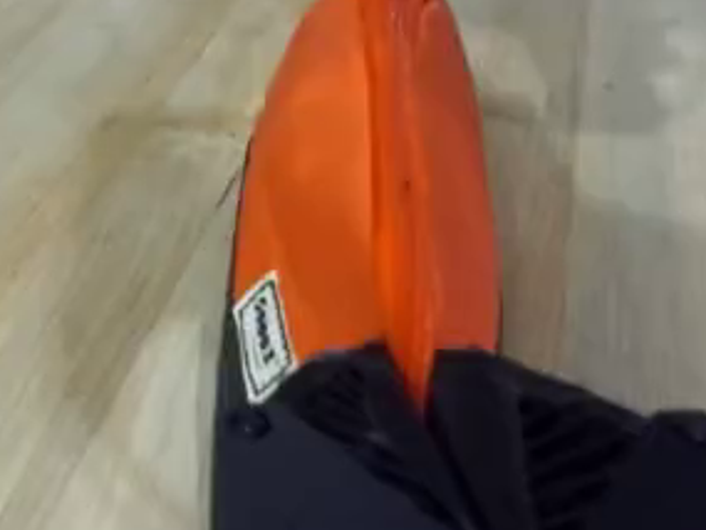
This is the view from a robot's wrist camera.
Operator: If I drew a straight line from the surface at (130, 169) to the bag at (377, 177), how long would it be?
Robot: 6.6 in.
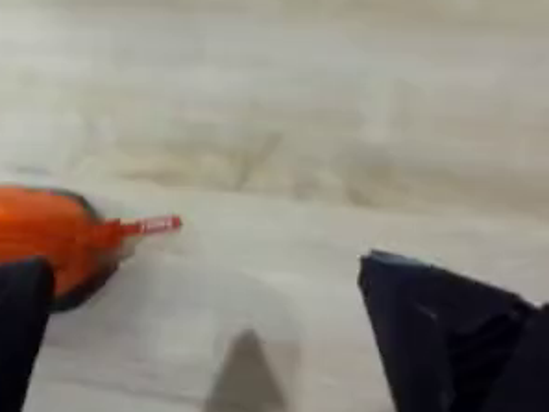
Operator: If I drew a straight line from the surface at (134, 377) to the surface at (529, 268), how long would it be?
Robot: 9.4 in.
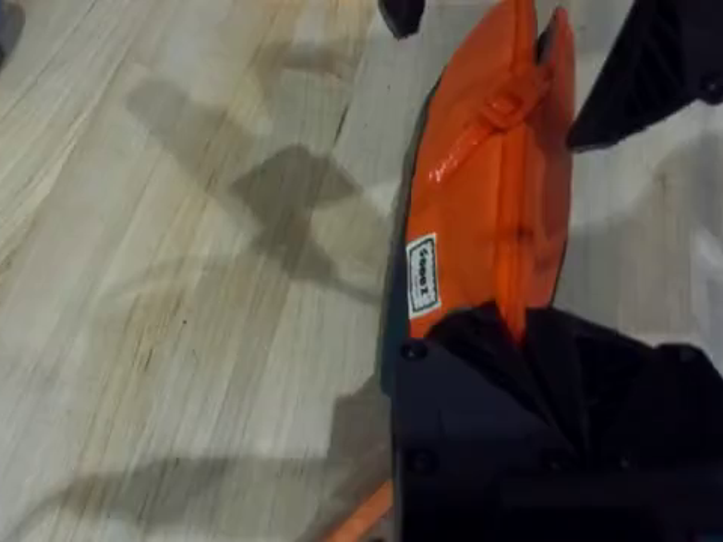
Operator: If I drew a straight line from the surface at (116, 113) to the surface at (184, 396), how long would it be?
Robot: 6.7 in.
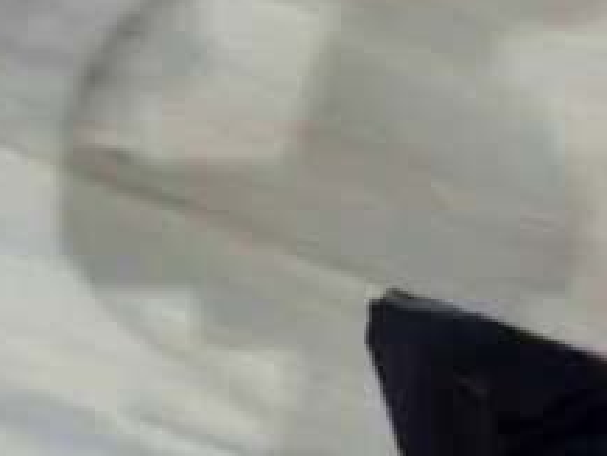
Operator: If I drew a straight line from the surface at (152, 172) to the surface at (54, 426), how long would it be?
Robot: 4.6 in.
